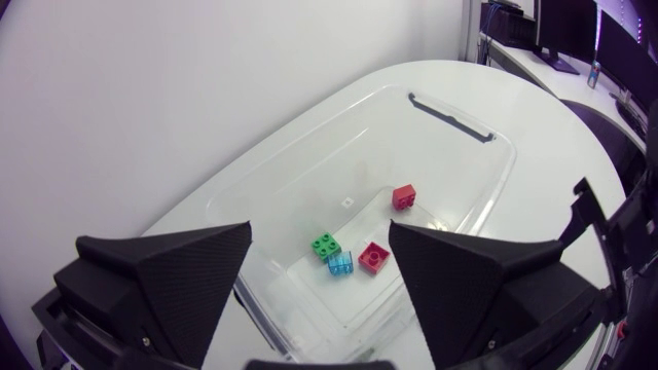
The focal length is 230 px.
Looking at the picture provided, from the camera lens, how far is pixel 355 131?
0.904ft

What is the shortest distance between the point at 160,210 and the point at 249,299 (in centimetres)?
42.0

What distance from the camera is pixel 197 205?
0.433 metres

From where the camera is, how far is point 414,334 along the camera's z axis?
0.223 meters

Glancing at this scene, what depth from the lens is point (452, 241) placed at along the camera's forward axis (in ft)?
0.200

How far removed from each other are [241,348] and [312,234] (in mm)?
203

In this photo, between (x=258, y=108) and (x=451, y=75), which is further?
(x=451, y=75)

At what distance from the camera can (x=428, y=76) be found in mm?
627

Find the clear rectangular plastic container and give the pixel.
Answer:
(411, 154)

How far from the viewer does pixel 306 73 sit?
0.544 m

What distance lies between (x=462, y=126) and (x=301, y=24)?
41.4cm

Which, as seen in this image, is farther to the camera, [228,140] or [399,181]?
[228,140]

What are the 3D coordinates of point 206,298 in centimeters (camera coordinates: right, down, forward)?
(-3.9, 4.5, 6.4)

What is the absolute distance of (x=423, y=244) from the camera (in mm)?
75

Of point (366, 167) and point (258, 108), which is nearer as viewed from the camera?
point (366, 167)

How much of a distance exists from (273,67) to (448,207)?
0.446m

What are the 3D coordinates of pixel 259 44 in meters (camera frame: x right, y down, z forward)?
(-0.123, -0.253, 0.423)

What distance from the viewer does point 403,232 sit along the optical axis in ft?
0.301
